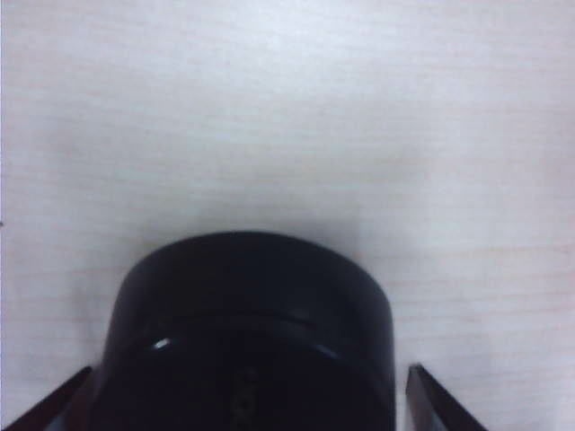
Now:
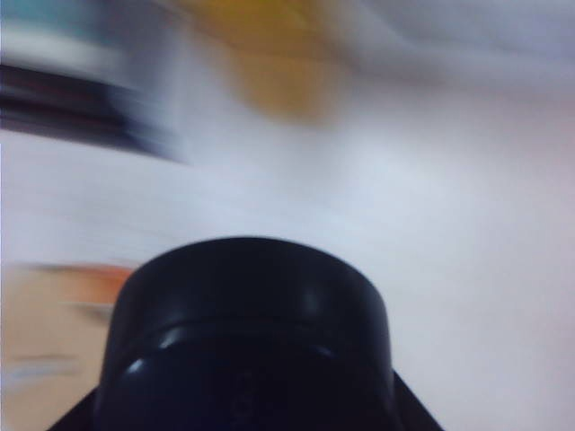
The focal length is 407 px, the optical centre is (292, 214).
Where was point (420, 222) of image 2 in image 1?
[188, 42]
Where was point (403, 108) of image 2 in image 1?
out of view
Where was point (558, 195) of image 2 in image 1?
out of view
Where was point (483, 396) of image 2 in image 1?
out of view
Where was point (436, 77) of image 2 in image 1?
out of view
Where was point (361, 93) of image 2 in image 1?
out of view
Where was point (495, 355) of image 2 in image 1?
[463, 358]
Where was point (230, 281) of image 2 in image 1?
on the gripper
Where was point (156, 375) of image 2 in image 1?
on the gripper
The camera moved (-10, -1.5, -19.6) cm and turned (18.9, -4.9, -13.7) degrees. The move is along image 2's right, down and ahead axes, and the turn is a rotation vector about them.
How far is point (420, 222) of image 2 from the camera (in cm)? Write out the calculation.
Match in image 1: (188, 42)
Lens distortion: small
With the camera's turn undone = (188, 42) rotated by (-18.9, 4.9, 13.7) degrees = (255, 172)
Disparity in x = 255 - 420 = -165 px
Pixels from centre = 255 - 292 = -37 px
Depth = (focal length * move right - pixels from centre * move ahead) / disparity = (407 * (-10) - (-37) * (-19.6)) / (-165) = (-4070 - 725.2) / (-165) = -4795.2 / (-165) = 29.1 cm
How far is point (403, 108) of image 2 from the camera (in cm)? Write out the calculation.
Match in image 1: out of view, so can't triangulate
Depth ≈ 29.6 cm
